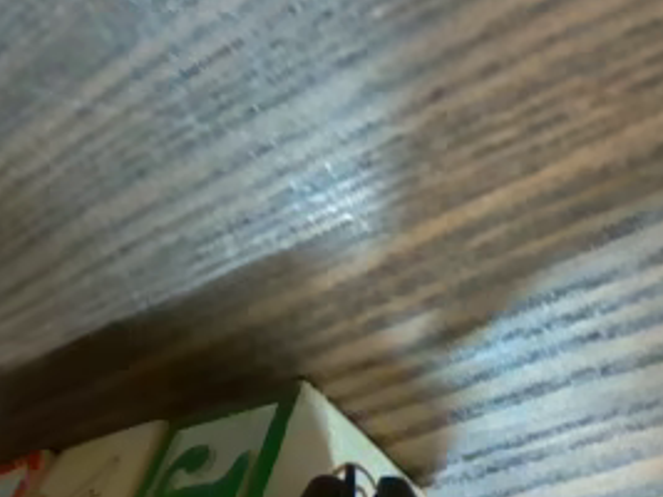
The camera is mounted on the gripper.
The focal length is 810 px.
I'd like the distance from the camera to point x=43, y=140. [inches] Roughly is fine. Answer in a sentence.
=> The depth of point x=43, y=140 is 4 inches.
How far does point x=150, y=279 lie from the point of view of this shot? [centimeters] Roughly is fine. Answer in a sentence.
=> The distance from the camera to point x=150, y=279 is 10 centimeters.
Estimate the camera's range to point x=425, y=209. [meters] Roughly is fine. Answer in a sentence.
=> Relative to the camera, point x=425, y=209 sits at a depth of 0.08 meters.
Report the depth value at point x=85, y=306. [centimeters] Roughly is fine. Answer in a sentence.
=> Looking through the camera, point x=85, y=306 is about 11 centimeters away.
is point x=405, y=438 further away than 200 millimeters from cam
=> no
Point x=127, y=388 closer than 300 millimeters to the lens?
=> yes
